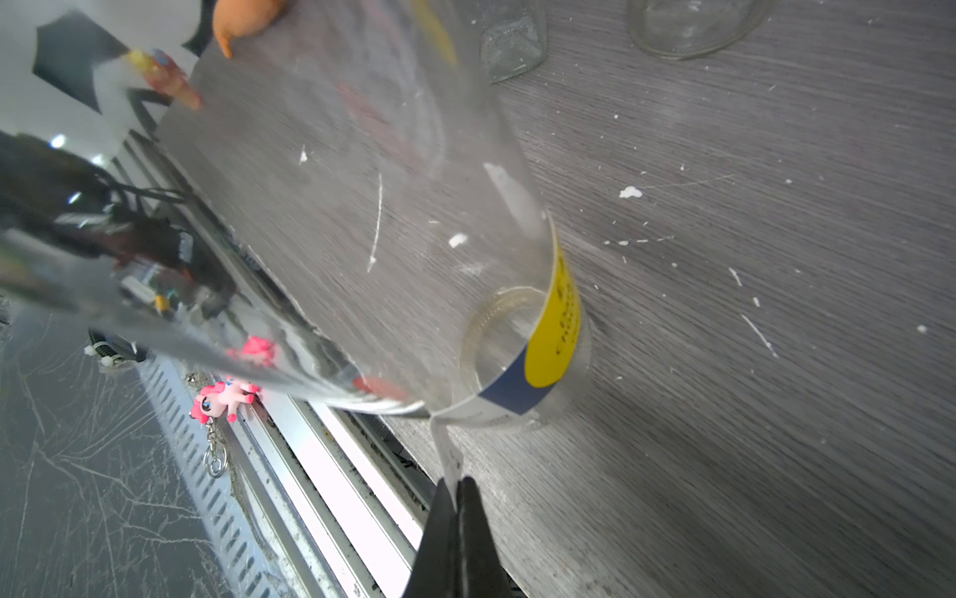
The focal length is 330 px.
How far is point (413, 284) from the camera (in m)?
0.228
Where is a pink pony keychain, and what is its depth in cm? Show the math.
Location: (220, 397)
Edges: (201, 423), (240, 381)
Apparent size = √((240 - 201)² + (423 - 381)²) = 57 px
Real size ≈ 4.1 cm
Distance from the camera = focal length · real size / apparent size = 330 · 4.1 / 57 = 23.7 cm
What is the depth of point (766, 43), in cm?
17.6
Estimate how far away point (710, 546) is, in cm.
13.8
